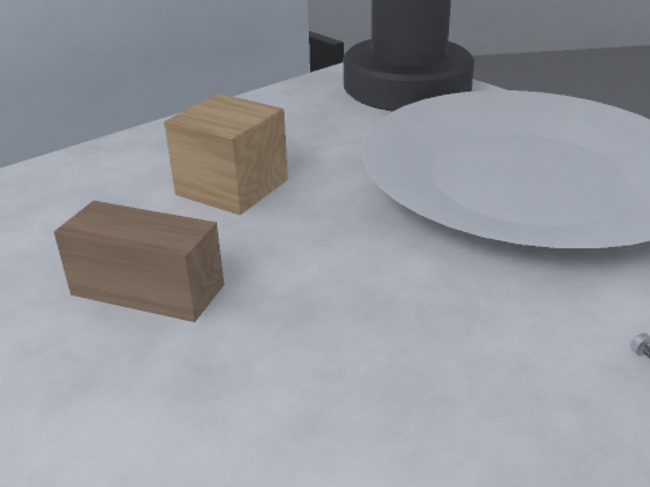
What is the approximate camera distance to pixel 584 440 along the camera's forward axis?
305mm

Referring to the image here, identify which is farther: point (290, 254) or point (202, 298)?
point (290, 254)

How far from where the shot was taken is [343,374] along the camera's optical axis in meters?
0.343

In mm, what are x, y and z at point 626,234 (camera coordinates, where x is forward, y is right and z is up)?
(411, 183, 6)

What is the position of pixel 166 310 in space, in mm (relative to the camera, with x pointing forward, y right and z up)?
(382, -86, -37)

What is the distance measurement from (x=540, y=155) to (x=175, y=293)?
306mm

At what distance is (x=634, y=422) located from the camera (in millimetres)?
312

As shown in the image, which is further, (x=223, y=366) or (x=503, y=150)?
(x=503, y=150)

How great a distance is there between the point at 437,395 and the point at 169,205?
0.244 metres

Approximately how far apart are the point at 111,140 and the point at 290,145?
14.9 centimetres

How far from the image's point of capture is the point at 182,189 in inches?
19.21

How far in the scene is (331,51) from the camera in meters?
2.239

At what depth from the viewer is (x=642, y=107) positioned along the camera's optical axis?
2.623 m

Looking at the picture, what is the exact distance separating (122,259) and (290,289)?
9.4cm

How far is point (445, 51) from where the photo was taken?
62.5cm

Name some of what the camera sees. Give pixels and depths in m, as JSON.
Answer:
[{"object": "cube", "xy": [227, 151], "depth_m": 0.446}, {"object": "block", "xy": [142, 259], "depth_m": 0.367}, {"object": "plate", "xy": [540, 169], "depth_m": 0.509}]

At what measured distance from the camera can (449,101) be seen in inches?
22.92

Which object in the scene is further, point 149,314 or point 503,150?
point 503,150
